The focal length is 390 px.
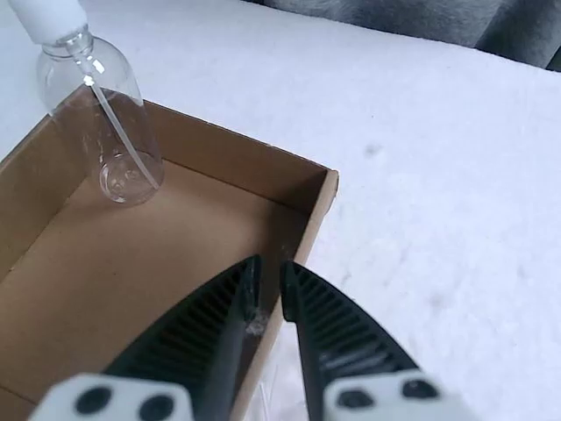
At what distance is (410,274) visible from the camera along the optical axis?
0.260 m

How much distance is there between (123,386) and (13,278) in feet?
0.681

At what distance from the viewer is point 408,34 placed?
0.425m

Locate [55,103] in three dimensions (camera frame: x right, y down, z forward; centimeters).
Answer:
(-11.3, -5.2, 19.1)

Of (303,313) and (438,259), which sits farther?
(438,259)

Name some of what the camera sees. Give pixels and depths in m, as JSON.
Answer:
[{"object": "brown cardboard box", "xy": [237, 162], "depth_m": 0.259}]

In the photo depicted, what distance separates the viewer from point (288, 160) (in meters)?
0.237

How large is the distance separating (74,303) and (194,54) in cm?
23.4

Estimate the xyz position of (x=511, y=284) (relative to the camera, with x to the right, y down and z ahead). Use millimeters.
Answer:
(146, 49, 263)

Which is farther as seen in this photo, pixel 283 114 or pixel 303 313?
pixel 283 114

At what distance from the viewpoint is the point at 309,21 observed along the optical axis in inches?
15.28

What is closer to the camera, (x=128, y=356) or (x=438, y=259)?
(x=128, y=356)

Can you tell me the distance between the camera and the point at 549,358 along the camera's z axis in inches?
9.44

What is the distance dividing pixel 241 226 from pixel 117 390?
0.190m

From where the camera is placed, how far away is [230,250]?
0.255 meters

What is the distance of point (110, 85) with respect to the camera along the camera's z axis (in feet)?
0.642

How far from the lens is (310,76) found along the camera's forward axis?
352mm

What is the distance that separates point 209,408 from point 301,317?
34mm
